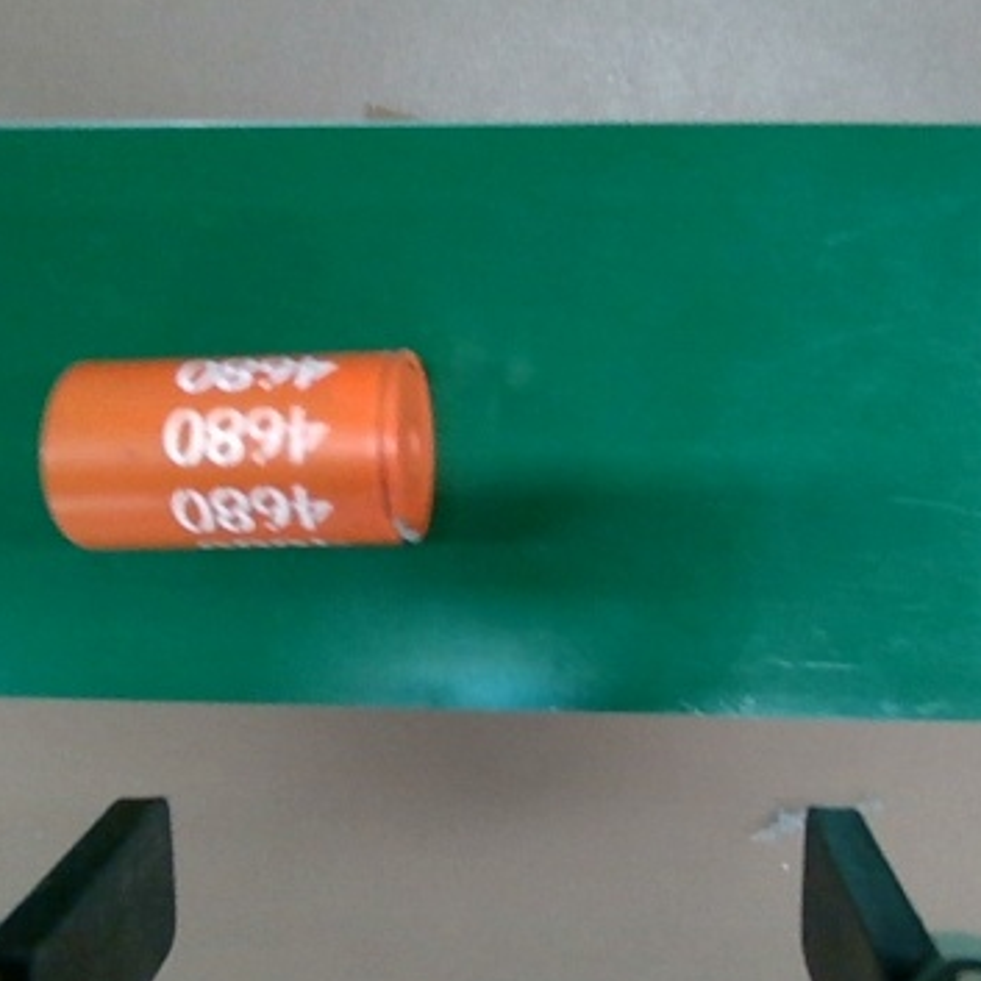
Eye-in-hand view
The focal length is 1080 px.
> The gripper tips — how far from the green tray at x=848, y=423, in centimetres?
around 14.4 cm
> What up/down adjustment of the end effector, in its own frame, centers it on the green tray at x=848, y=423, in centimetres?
up: 5.2 cm
